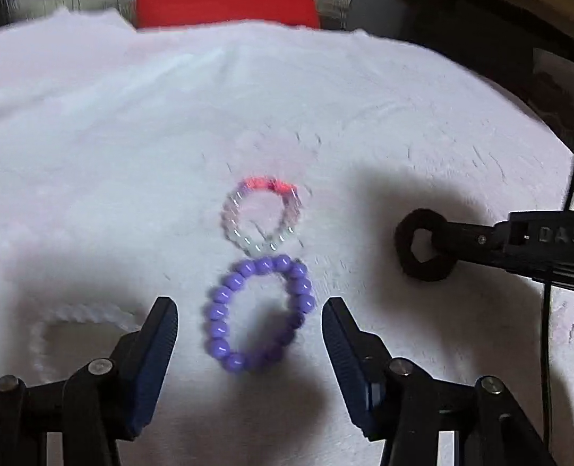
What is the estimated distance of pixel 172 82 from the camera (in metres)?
0.316

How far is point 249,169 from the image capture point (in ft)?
0.731

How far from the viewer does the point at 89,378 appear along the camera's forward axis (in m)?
0.064

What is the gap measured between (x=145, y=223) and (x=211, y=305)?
69mm

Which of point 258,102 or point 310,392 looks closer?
point 310,392

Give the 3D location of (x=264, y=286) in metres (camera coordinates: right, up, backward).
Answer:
(-0.011, -0.028, -0.166)

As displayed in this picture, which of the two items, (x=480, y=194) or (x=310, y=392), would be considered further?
(x=480, y=194)

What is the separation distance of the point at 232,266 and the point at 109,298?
0.069m

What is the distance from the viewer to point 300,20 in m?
0.611

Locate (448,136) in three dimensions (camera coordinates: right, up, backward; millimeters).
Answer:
(171, 98, -301)

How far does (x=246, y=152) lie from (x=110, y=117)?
0.473 feet

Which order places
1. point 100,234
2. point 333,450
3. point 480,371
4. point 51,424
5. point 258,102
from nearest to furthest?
point 51,424, point 333,450, point 480,371, point 100,234, point 258,102

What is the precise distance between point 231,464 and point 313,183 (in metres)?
0.175

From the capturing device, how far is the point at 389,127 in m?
0.288

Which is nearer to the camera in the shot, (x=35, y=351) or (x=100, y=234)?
(x=35, y=351)

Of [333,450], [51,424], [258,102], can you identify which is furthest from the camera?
[258,102]

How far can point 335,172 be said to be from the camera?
23.0cm

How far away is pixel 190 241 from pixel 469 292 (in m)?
0.170

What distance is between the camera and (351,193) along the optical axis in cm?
21.7

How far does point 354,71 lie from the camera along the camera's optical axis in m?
0.385

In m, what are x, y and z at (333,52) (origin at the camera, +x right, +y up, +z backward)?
(0.078, 0.271, -0.439)

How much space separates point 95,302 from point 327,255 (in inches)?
5.12

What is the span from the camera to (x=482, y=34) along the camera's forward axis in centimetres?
68.7
